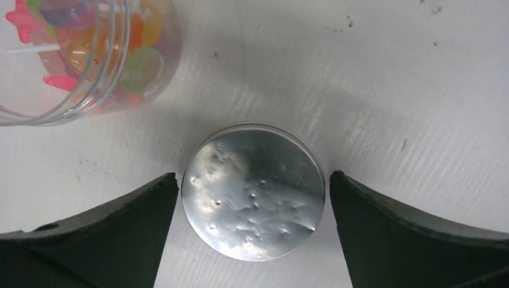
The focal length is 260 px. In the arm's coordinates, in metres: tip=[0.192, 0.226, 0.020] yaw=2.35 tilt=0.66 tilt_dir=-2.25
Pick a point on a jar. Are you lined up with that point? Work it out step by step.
Jar: at (55, 84)
Where the gripper would land if it went straight down: (252, 177)
Gap right in the image ≈ -0.103 m
Gap up in the image ≈ 0.052 m
Image right, in the arm's axes = (cos(yaw), sin(yaw)) = (cos(2.35), sin(2.35)) = (-0.703, 0.711)
Image up, in the arm's axes = (-sin(yaw), cos(yaw)) = (-0.711, -0.703)
Move = gap right × image right + gap up × image up = -0.103 × (-0.703, 0.711) + 0.052 × (-0.711, -0.703) = (0.035, -0.110) m
New position = tip + move = (0.192, 0.226) + (0.035, -0.110) = (0.227, 0.116) m
Distance to move = √(0.035² + (-0.110)²) = 0.115 m
Lined up (within 0.02 m)? 0.115 ≥ 0.02, so no
